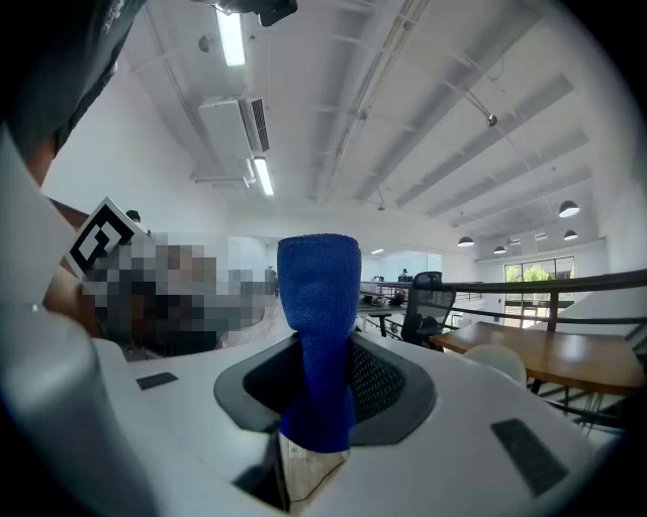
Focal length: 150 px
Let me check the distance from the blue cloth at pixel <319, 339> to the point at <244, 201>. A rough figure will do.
Close to 5.0 meters.
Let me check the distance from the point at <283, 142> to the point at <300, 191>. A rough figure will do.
Close to 1.6 meters.
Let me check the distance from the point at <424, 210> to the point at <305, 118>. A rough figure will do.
Close to 4.6 meters.
